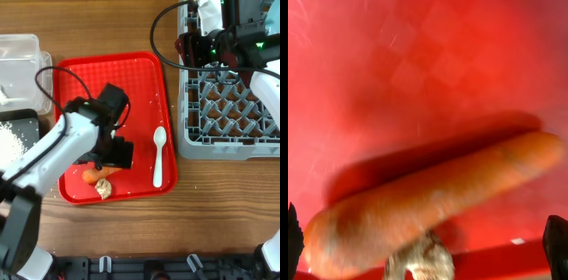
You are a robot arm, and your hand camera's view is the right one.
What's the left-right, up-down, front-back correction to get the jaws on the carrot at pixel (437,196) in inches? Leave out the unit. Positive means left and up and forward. -0.3, +0.0, +0.7
